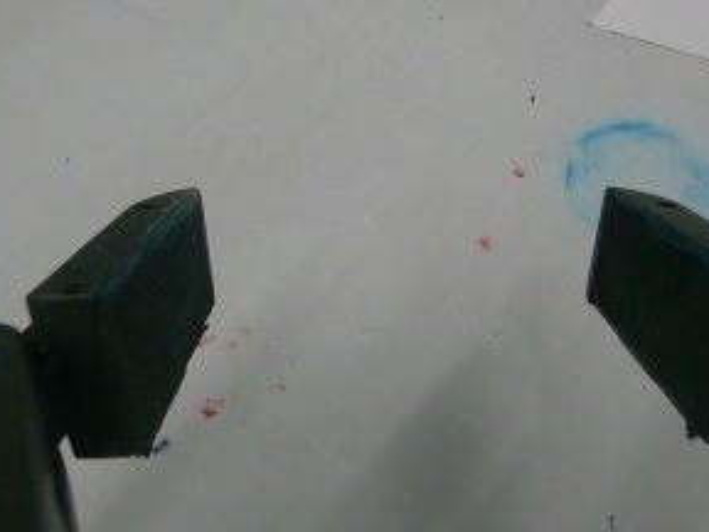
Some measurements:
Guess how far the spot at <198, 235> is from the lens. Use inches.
4.1 in
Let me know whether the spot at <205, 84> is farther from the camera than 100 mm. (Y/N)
Y
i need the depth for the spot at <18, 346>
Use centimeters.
7.2 cm
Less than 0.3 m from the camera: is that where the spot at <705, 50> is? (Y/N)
Y
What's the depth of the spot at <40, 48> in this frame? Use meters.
0.275 m
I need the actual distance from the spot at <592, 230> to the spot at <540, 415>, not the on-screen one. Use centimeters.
5.9 cm
